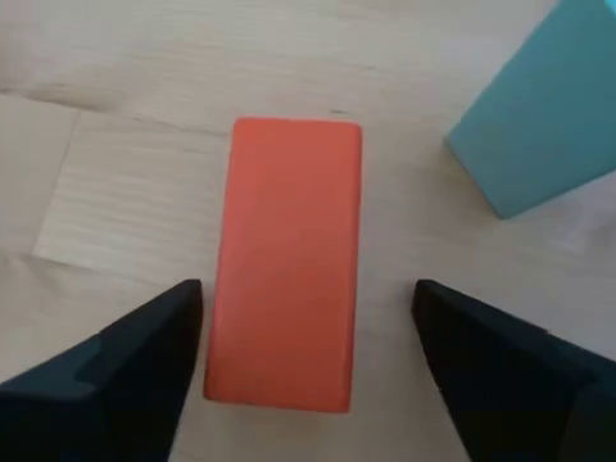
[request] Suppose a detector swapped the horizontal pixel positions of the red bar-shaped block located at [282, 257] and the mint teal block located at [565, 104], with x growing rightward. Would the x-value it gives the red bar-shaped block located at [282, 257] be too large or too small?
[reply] too large
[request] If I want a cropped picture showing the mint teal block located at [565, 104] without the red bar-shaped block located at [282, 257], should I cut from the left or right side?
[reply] left
